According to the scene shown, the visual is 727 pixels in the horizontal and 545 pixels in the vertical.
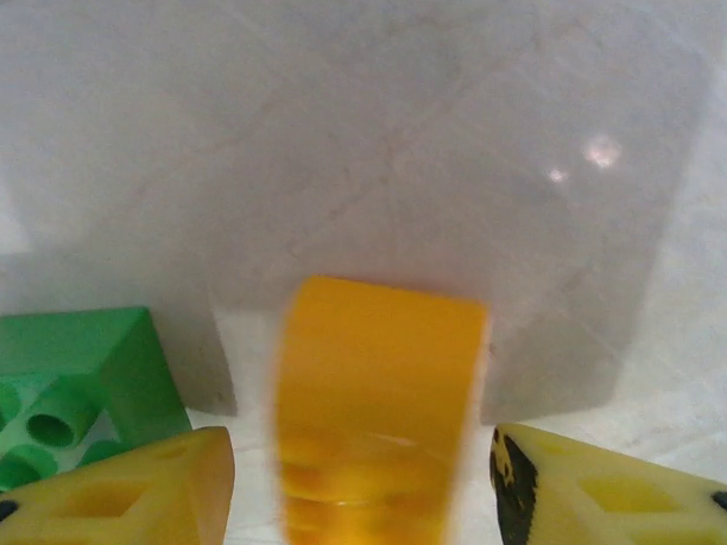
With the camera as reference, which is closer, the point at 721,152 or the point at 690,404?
the point at 721,152

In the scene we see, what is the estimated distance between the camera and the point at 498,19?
6.4cm

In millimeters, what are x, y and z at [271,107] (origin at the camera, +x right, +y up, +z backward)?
(-14, 25, -69)

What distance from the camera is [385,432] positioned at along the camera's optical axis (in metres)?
0.073

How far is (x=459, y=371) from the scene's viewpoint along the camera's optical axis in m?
0.072

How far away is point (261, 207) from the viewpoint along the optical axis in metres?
0.077

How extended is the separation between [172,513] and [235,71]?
0.064 m

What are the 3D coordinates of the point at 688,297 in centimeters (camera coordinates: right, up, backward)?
(5.8, -0.4, -8.3)

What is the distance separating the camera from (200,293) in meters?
0.085

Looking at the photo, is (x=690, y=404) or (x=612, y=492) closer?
(x=612, y=492)

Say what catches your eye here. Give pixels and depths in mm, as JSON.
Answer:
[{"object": "yellow-orange brick", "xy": [377, 390], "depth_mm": 71}, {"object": "green brick", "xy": [62, 390], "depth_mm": 70}]

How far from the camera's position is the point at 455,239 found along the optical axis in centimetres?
7.9

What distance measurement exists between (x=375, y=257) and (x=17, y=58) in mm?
62

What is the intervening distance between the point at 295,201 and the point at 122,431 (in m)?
0.048

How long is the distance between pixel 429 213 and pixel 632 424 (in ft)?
0.212

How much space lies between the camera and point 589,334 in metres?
0.087

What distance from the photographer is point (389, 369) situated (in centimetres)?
7.1
